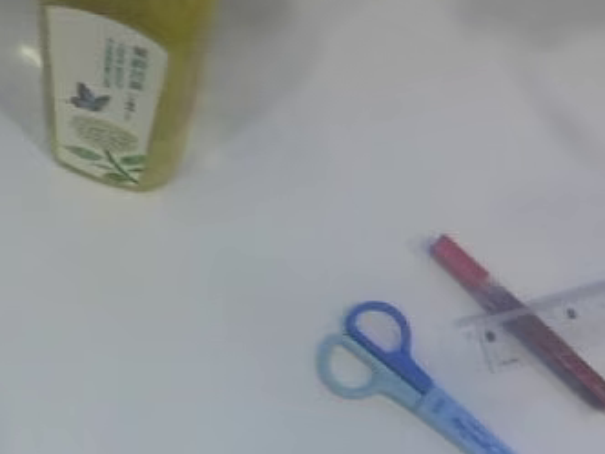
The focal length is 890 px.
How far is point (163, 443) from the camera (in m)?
0.40
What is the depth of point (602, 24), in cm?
55.4
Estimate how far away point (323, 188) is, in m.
0.46
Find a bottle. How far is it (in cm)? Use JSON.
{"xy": [126, 0], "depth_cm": 30.9}
